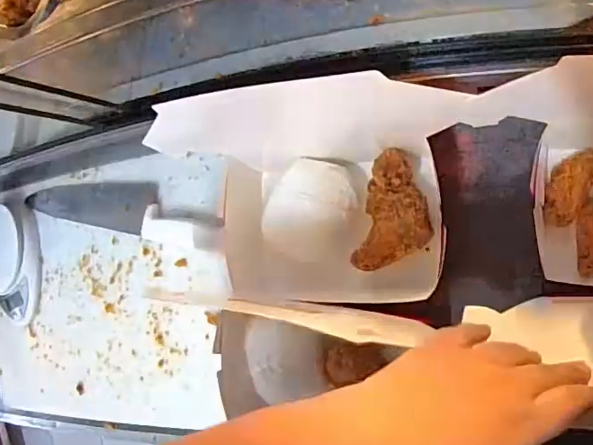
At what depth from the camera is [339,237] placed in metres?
0.47

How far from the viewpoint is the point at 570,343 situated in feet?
0.99

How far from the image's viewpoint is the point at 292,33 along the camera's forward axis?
389 mm

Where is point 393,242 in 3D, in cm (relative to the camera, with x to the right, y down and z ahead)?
(7.8, 1.6, 43.6)

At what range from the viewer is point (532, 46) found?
31.8cm

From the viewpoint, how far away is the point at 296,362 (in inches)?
18.07

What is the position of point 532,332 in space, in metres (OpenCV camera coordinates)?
(0.148, 0.071, 0.324)

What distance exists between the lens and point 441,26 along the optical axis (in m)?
0.35

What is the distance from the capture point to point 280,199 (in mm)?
479

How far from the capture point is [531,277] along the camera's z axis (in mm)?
418

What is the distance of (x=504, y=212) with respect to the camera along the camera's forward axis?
1.441 feet

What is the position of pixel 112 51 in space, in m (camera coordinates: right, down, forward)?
(-0.176, -0.148, 0.462)
